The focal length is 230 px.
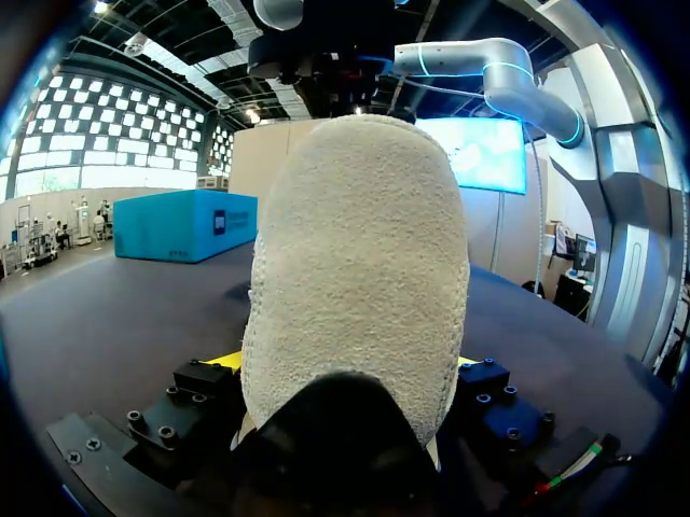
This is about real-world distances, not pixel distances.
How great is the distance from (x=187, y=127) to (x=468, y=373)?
275.79 inches

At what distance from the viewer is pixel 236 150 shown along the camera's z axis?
2.345 metres

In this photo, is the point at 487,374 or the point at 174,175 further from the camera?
the point at 174,175

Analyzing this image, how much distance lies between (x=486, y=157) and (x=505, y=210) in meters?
0.904

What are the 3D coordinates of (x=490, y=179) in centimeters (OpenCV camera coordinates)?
(116.9, -67.2, 145.7)

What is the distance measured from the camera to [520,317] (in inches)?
8.92

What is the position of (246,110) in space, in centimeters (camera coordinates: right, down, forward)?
(-261.4, -413.2, 472.5)

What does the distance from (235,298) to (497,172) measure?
1.936 m

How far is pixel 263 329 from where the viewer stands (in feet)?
0.186

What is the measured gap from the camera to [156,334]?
0.143 meters

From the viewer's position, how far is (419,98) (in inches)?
146.47

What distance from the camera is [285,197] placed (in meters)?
0.059

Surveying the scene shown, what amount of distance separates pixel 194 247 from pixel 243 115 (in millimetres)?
6709

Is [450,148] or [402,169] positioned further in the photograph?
[450,148]

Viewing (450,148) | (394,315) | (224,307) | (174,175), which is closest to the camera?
(394,315)

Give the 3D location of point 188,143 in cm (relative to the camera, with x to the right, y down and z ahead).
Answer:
(-420.6, -324.8, 448.5)

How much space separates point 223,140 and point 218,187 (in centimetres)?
288.5

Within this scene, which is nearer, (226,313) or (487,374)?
(487,374)

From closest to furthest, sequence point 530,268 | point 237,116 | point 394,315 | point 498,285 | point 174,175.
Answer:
point 394,315 < point 498,285 < point 530,268 < point 174,175 < point 237,116

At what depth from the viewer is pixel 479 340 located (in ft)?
0.594

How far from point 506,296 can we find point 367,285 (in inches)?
14.29

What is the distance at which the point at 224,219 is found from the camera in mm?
476

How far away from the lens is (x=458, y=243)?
57mm
